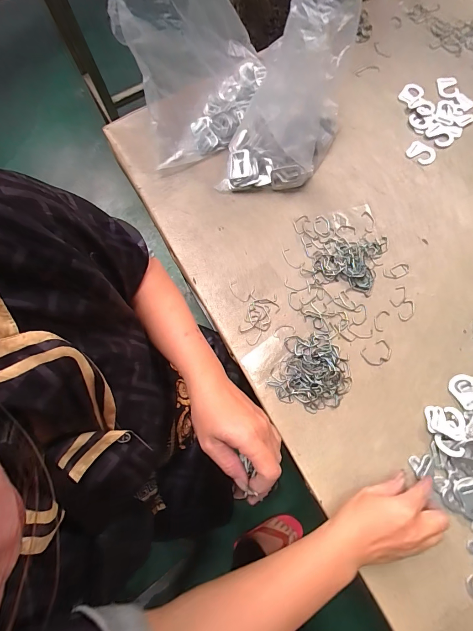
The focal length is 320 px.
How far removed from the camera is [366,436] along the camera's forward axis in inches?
17.07

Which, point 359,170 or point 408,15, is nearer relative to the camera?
point 359,170

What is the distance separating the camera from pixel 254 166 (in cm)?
55.0

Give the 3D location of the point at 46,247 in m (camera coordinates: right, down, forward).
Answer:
(-0.126, -0.045, 0.215)

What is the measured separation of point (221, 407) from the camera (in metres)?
0.314

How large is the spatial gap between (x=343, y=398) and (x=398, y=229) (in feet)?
0.938

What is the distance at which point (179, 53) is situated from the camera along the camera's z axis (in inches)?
20.76

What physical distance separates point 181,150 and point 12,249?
0.434m

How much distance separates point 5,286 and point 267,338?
34.0 cm

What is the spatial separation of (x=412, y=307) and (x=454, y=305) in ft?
0.199

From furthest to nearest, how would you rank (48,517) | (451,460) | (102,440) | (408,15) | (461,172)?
(408,15) → (461,172) → (451,460) → (102,440) → (48,517)

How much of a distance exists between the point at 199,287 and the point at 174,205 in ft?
0.517

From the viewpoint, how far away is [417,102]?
59.1 centimetres

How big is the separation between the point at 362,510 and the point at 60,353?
13.53 inches

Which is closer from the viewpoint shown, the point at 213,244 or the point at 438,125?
the point at 213,244

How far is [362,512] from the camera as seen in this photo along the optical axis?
349 mm

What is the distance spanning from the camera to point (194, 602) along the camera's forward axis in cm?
31.6

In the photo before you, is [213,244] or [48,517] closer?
[48,517]

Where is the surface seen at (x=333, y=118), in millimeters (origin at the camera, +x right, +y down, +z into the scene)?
(165, -333, 545)

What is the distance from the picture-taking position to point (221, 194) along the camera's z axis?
21.56 inches

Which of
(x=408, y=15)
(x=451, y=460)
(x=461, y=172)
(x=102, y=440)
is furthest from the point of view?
(x=408, y=15)

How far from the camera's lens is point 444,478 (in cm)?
41.5

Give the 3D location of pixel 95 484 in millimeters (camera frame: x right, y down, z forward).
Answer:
(-127, 152, 289)
